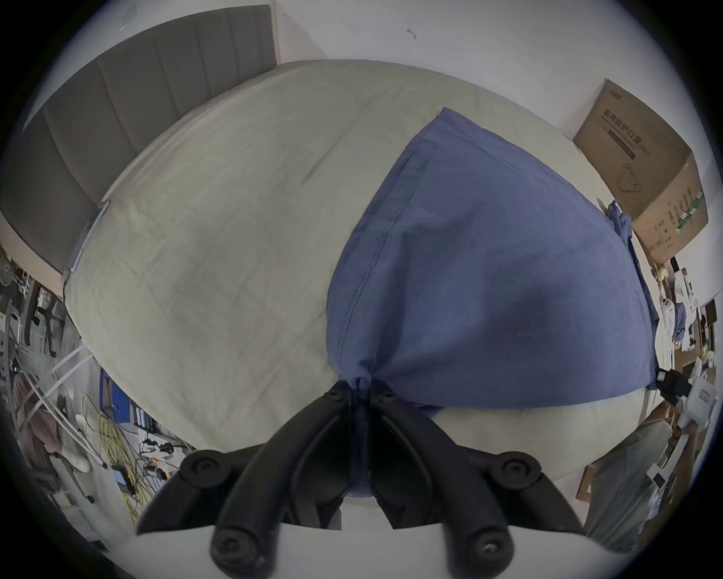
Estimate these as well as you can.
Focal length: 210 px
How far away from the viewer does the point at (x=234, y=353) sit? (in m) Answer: About 0.116 m.
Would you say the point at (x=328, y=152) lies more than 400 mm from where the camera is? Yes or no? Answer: No
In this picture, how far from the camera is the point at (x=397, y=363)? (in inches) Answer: Close to 4.9 in.
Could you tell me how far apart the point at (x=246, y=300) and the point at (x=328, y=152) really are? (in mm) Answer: Straight line: 176 mm.
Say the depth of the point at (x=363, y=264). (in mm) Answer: Maybe 144 mm.
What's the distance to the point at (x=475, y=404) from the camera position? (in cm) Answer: Depth: 12.1 cm.
